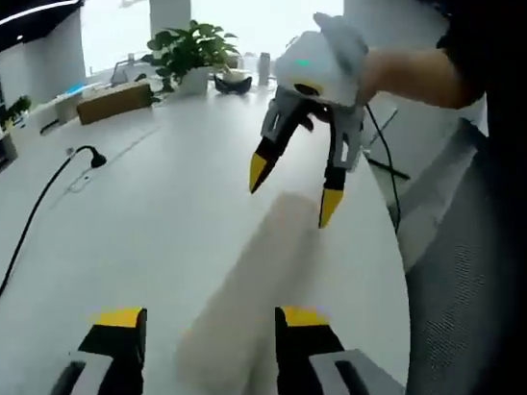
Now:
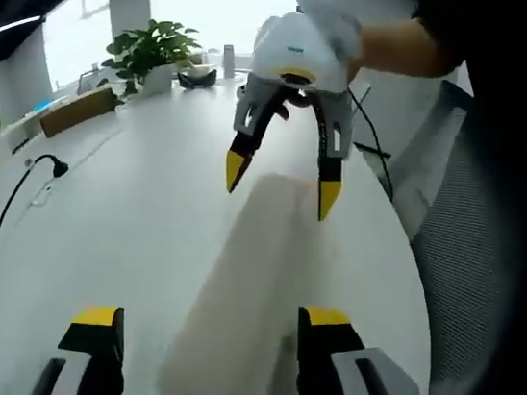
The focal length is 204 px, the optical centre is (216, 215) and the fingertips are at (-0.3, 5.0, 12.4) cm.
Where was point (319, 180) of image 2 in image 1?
[324, 188]
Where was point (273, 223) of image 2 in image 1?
[287, 235]
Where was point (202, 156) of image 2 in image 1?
[232, 161]
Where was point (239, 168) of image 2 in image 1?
[262, 170]
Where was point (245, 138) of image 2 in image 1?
[269, 144]
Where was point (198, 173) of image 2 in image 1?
[228, 179]
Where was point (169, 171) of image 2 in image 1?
[203, 174]
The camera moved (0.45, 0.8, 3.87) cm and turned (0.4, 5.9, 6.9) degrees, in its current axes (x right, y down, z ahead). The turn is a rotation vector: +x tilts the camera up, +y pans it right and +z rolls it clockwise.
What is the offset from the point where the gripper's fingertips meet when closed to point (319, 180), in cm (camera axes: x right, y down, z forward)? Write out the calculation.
In image 1: (324, 188)
Lens distortion: too large to triangulate
Estimated depth ≈ 17.5 cm
Right of the camera ≈ 9.8 cm
Down from the camera ≈ -3.4 cm
Offset = (right, down, depth) - fingertips = (9.8, -3.4, 17.5) - (-0.3, 5.0, 12.4) = (10.1, -8.4, 5.1) cm
Between the fingers? no
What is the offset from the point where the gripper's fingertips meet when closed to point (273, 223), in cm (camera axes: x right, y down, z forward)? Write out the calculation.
In image 1: (287, 235)
Lens distortion: small
Corrected for the turn = (287, 235) rotated by (-0.4, -5.9, -6.9) degrees = (266, 229)
Disparity in x = 266 - 273 = -7 px, too small to triangulate
Estimated depth ≈ 21.5 cm
Right of the camera ≈ 6.2 cm
Down from the camera ≈ 0.8 cm
Offset = (right, down, depth) - fingertips = (6.2, 0.8, 21.5) - (-0.3, 5.0, 12.4) = (6.5, -4.2, 9.1) cm
Between the fingers? no
